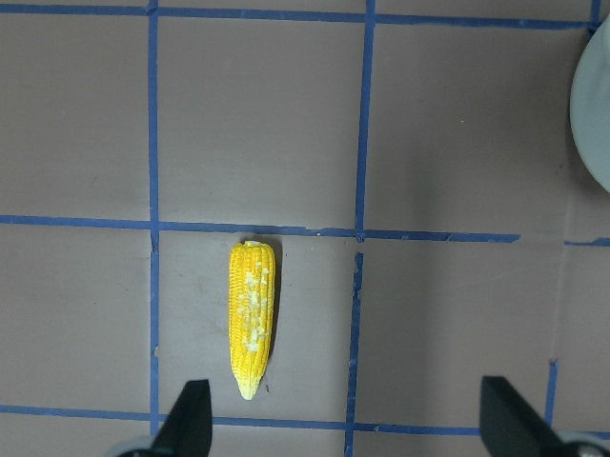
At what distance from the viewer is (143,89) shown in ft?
1.630

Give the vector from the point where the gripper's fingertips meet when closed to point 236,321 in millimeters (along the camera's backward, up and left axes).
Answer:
(-322, -42, 90)

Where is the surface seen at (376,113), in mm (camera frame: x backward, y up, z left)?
(-495, 131, -78)

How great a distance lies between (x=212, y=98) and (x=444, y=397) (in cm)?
44.6

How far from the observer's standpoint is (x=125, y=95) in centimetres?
49.8

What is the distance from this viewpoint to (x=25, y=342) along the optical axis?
1.758 feet

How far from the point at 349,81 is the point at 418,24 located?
0.316ft

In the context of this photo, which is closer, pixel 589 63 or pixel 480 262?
pixel 589 63

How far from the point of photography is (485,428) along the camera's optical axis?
0.462 ft

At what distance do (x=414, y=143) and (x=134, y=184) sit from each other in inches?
12.71

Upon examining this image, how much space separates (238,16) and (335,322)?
1.194 ft

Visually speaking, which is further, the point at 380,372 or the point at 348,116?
the point at 380,372

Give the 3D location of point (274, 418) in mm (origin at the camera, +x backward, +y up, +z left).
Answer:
(-543, -231, 41)

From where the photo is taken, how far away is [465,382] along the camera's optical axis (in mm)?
532

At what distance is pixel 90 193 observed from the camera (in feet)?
1.681

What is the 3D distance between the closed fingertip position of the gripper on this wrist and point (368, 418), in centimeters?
42.2

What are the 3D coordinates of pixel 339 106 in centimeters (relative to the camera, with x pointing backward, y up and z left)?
(-49.5, 13.9, -3.6)

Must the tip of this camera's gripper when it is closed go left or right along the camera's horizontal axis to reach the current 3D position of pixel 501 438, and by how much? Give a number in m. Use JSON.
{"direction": "right", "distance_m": 0.044}

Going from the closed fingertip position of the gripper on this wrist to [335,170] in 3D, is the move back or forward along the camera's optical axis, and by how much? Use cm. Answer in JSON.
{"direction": "forward", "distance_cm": 34.4}

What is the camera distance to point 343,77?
0.491 meters

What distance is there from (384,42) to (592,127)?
0.767ft

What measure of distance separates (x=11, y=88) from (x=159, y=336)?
331 millimetres

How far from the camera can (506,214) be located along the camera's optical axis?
0.506 meters

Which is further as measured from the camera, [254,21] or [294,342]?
[294,342]

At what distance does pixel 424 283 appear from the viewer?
0.518 meters
